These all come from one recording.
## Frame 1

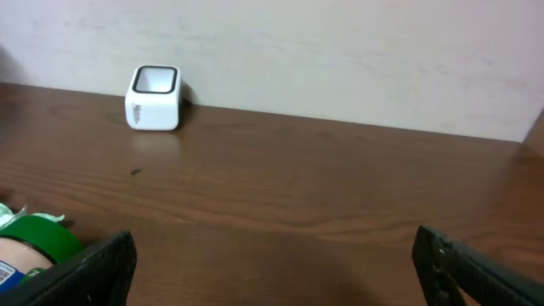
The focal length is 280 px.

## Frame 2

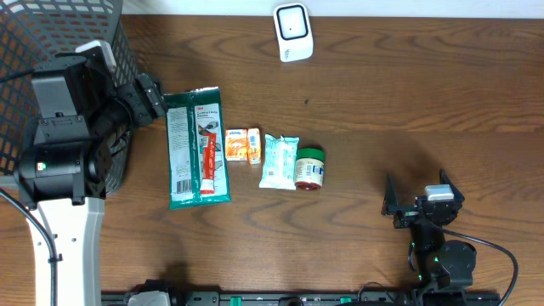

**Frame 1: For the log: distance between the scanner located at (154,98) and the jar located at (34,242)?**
0.308 metres

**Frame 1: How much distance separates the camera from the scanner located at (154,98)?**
0.468 metres

